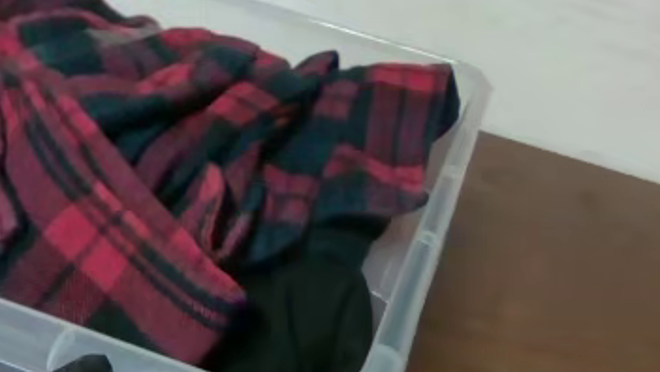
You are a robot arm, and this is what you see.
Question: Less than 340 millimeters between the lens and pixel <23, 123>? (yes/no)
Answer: Yes

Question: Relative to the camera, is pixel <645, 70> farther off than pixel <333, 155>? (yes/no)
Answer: Yes

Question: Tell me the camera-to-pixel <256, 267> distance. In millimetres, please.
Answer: About 218 millimeters

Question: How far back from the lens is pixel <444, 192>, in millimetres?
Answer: About 237 millimeters

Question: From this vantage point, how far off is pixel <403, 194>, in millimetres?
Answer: About 241 millimeters

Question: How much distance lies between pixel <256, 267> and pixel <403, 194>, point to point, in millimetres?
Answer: About 64 millimeters

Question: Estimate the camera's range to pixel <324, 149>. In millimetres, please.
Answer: About 261 millimeters

